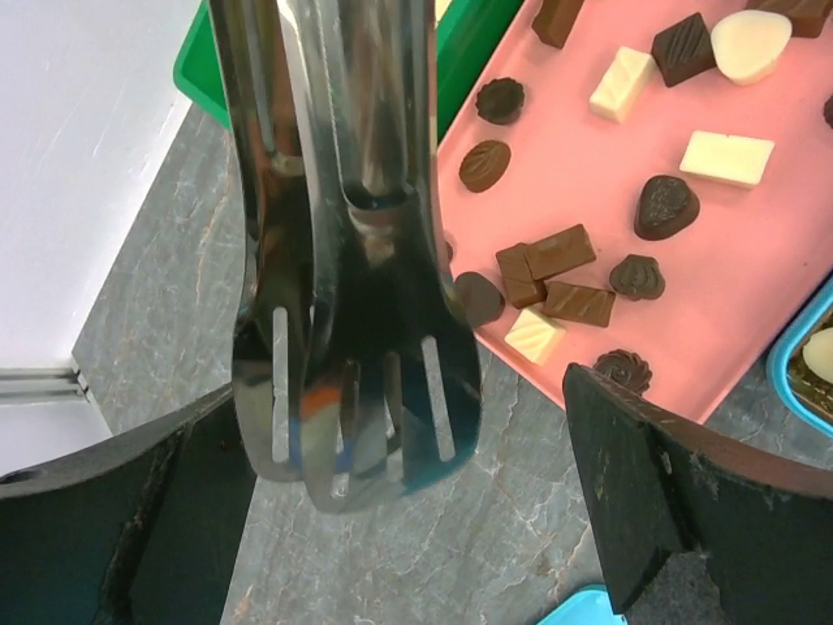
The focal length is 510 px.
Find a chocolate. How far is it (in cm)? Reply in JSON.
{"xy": [681, 51], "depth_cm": 26.3}
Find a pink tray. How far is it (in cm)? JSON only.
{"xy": [745, 266], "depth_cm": 25.0}
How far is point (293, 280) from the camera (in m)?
0.096
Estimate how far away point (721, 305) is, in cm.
25.5
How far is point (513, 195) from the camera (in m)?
0.318
